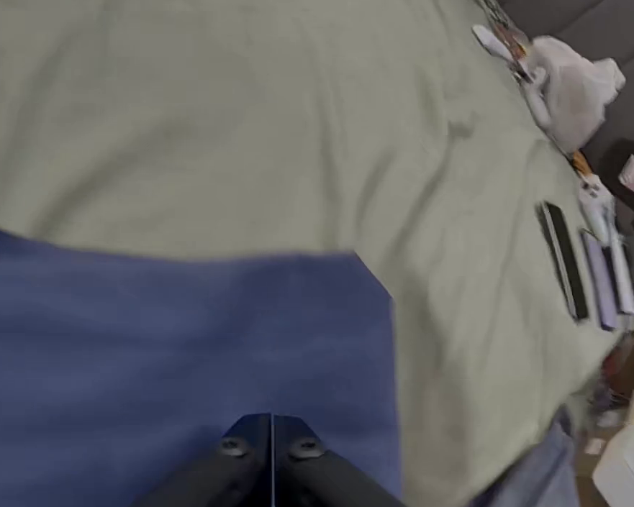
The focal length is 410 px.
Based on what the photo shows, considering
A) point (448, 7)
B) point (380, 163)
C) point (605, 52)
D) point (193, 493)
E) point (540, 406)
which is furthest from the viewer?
point (605, 52)

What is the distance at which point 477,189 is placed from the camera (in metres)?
0.385

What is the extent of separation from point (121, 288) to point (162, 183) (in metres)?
0.061

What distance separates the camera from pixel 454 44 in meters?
0.520

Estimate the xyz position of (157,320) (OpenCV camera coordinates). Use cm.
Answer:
(-6.6, 2.8, 16.0)

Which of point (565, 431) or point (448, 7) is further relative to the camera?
point (448, 7)

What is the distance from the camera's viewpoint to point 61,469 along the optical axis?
0.113 meters

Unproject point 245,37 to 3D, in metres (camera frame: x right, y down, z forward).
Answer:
(-0.050, -0.157, 0.267)

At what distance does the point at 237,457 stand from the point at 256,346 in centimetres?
10.0

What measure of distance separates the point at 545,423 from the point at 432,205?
24.4cm

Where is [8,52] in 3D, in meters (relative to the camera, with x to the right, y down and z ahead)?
(-0.161, -0.108, 0.157)

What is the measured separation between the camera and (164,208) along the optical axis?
186mm

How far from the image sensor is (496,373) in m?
0.307

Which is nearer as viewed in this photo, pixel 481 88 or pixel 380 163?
pixel 380 163

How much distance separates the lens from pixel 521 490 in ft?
1.010

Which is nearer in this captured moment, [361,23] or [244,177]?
[244,177]

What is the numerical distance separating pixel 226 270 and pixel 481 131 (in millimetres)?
385

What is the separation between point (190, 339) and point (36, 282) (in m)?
0.068

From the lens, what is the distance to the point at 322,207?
0.248 metres

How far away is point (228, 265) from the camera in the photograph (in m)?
0.192

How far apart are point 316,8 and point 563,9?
31.11 inches

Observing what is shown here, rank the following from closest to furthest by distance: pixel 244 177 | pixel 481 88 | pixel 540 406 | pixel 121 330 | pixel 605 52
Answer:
pixel 121 330, pixel 244 177, pixel 540 406, pixel 481 88, pixel 605 52

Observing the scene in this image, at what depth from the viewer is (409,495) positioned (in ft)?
0.716
